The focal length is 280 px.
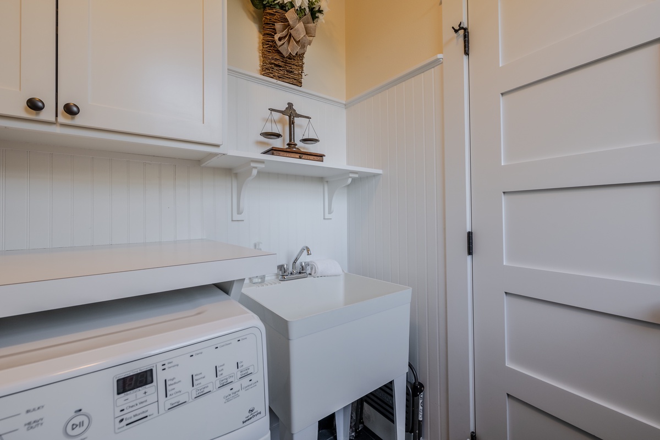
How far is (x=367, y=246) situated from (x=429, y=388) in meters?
0.79

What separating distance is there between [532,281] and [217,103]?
128 centimetres

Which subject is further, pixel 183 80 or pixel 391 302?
pixel 391 302

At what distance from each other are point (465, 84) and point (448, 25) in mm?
303

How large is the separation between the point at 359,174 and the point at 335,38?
98 centimetres

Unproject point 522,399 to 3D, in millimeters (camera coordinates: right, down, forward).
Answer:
(707, 658, 1028)

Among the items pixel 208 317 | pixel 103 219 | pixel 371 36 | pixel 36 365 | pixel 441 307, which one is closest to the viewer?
pixel 36 365

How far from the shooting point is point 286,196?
62.6 inches

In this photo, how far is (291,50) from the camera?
4.79ft

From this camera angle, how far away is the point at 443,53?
1.27 m

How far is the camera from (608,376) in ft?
2.81

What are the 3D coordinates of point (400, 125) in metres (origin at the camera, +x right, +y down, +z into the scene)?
(0.37, -0.51, 1.49)

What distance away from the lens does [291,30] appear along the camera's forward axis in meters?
1.42

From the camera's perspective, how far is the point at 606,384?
0.86 meters

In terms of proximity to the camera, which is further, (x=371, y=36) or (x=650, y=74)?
(x=371, y=36)

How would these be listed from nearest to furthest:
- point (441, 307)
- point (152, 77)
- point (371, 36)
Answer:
point (152, 77)
point (441, 307)
point (371, 36)

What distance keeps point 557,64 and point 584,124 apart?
0.75 ft

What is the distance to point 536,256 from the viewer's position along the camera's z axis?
1.01 meters

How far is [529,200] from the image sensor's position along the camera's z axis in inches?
40.2

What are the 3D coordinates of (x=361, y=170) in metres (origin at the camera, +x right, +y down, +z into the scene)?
(0.17, -0.27, 1.53)

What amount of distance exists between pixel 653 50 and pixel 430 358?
1.33 metres

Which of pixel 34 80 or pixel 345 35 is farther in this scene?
pixel 345 35

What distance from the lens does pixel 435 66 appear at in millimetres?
1308
